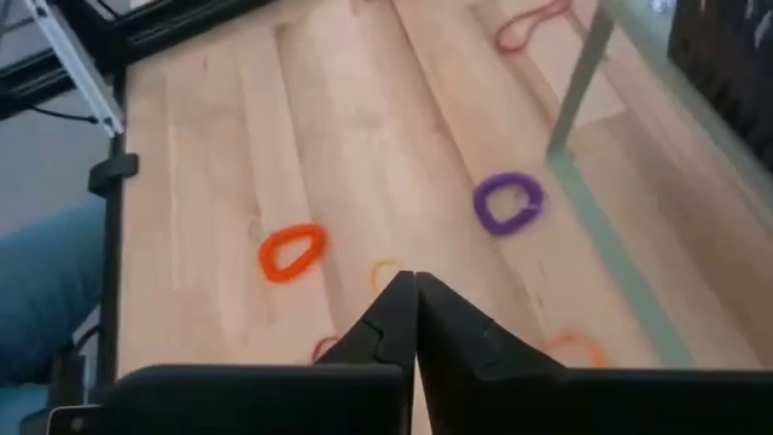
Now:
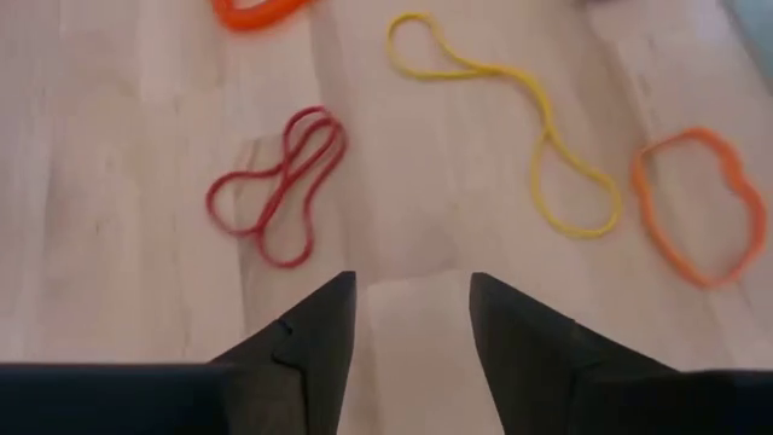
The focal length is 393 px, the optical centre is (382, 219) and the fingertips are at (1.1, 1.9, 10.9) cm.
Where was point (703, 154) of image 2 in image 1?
[580, 350]
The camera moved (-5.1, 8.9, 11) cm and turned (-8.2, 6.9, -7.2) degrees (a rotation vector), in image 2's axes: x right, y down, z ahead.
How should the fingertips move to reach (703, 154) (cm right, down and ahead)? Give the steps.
In image 1: (580, 350)
Lens distortion: small
With the camera's turn undone = (580, 350) rotated by (8.2, -6.9, 7.2) degrees = (505, 304)
Parallax in x = 505 − 703 = -198 px
Pixels from centre = 505 − 382 = 123 px
Depth = (focal length × move right − pixels from centre × move ahead) ÷ parallax = (393 × (-5.1) − 123 × 11) ÷ (-198) = (-2004.3 − 1353) ÷ (-198) = -3357.3 ÷ (-198) = 17.0 cm
Right of the camera ≈ 14.1 cm
Down from the camera ≈ -2.9 cm
Offset = (right, down, depth) − fingertips = (14.1, -2.9, 17.0) − (1.1, 1.9, 10.9) = (13.0, -4.8, 6.1) cm
Between the fingers? no
